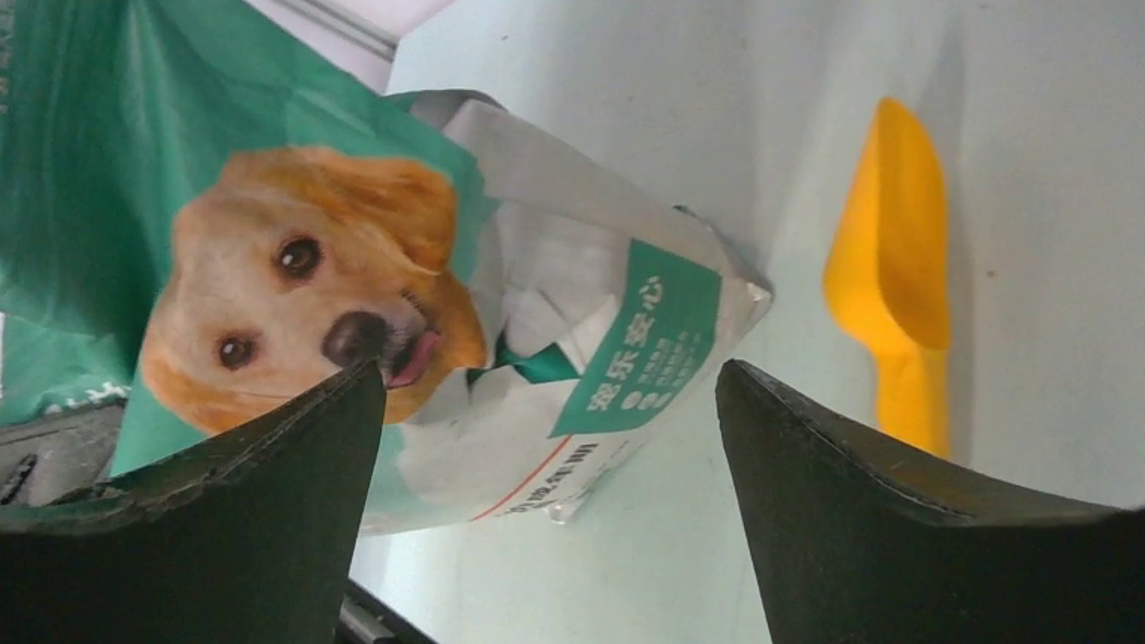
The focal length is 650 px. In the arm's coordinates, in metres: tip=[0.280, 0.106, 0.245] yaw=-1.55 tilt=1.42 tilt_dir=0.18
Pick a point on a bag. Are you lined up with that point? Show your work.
Bag: at (241, 225)
Going straight down, the gripper lands at: (930, 488)
Gap right in the image ≈ -0.083 m
Gap up in the image ≈ 0.057 m
Image right, in the arm's axes = (cos(yaw), sin(yaw)) = (cos(-1.55), sin(-1.55)) = (0.021, -1.000)
Image up, in the arm's axes = (-sin(yaw), cos(yaw)) = (1.000, 0.021)
Move = gap right · image right + gap up · image up = -0.083 · (0.021, -1.000) + 0.057 · (1.000, 0.021) = (0.055, 0.084) m
Target = tip + move = (0.280, 0.106) + (0.055, 0.084) = (0.335, 0.190) m
Length of the move = √(0.055² + 0.084²) = 0.100 m
Lined up (within 0.02 m)? 0.100 ≥ 0.02, so no
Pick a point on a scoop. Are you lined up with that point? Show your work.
Scoop: at (885, 283)
Going straight down, the gripper lands at: (930, 488)
Gap right in the image ≈ 0.022 m (as if seen from straight overhead; perspective puts the point's pixel left of the landing spot)
Gap up in the image ≈ 0.076 m
Image right, in the arm's axes = (cos(yaw), sin(yaw)) = (cos(-1.55), sin(-1.55)) = (0.021, -1.000)
Image up, in the arm's axes = (-sin(yaw), cos(yaw)) = (1.000, 0.021)
Move = gap right · image right + gap up · image up = 0.022 · (0.021, -1.000) + 0.076 · (1.000, 0.021) = (0.076, -0.020) m
Target = tip + move = (0.280, 0.106) + (0.076, -0.020) = (0.356, 0.086) m
Length of the move = √(0.076² + (-0.020)²) = 0.079 m
Lined up (within 0.02 m)? 0.079 ≥ 0.02, so no
